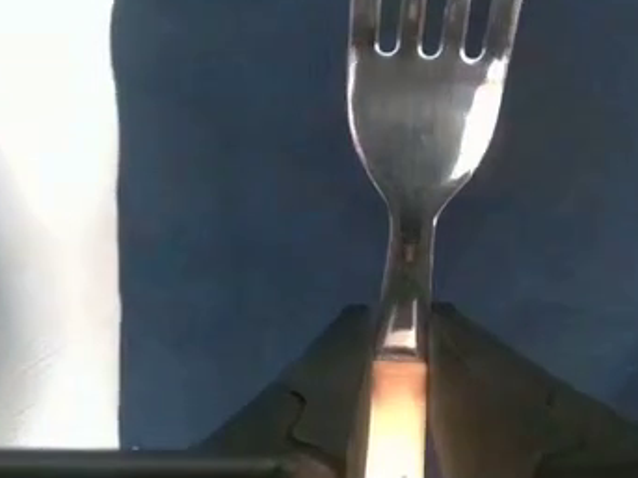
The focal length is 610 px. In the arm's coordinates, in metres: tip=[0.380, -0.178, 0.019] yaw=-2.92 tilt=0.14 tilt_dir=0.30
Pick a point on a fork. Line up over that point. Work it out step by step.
Fork: pixel (425, 95)
Where the gripper would land: (395, 324)
Error right in the image ≈ 0.003 m
Error up in the image ≈ 0.040 m
Image right, in the arm's axes = (cos(yaw), sin(yaw)) = (cos(-2.92), sin(-2.92)) = (-0.976, -0.220)
Image up, in the arm's axes = (-sin(yaw), cos(yaw)) = (0.220, -0.976)
Move = error right × image right + error up × image up = 0.003 × (-0.976, -0.220) + 0.040 × (0.220, -0.976) = (0.006, -0.040) m
New position = tip + move = (0.380, -0.178) + (0.006, -0.040) = (0.386, -0.218) m
Length of the move = √(0.006² + (-0.040)²) = 0.040 m
Lined up already (within 0.02 m)? 0.040 ≥ 0.02, so no
